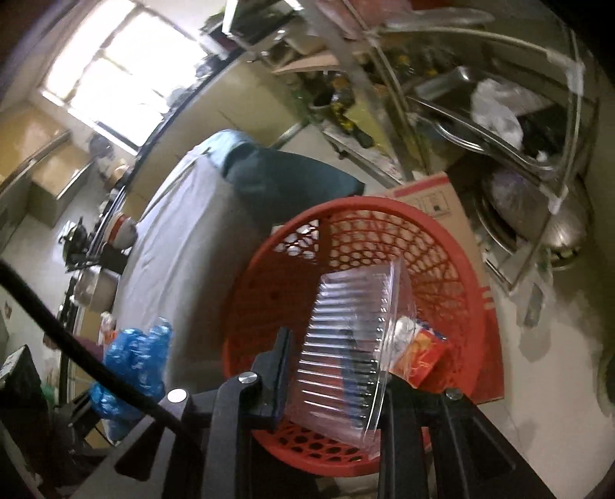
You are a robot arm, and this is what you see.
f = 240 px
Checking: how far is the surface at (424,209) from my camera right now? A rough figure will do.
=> 31 centimeters.
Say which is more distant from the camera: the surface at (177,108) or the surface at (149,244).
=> The surface at (177,108).
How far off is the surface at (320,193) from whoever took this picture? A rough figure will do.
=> 41 centimeters.
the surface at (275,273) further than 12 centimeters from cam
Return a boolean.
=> True
